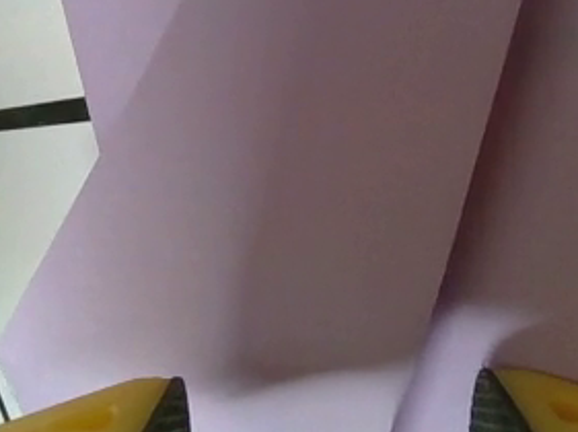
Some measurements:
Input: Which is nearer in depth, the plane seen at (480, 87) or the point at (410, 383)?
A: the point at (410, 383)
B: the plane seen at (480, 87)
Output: B: the plane seen at (480, 87)
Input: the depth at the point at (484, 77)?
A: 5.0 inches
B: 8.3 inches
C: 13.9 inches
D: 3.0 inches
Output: D: 3.0 inches
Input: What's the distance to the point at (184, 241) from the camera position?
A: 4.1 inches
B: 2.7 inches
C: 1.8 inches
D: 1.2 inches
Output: A: 4.1 inches
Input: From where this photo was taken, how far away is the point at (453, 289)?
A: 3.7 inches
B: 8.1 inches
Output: A: 3.7 inches
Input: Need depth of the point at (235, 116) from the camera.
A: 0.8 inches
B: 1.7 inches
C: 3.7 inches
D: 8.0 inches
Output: C: 3.7 inches
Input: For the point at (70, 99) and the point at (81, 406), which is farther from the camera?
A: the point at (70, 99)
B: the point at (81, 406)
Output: A: the point at (70, 99)
